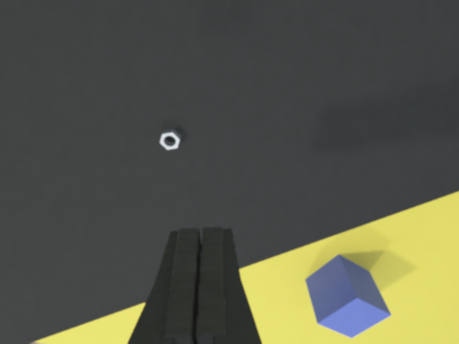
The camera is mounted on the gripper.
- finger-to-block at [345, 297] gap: 14 cm
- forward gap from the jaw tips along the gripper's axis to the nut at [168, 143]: 7 cm
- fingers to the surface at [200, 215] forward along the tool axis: 7 cm
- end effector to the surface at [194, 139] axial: 7 cm
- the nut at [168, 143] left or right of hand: Left
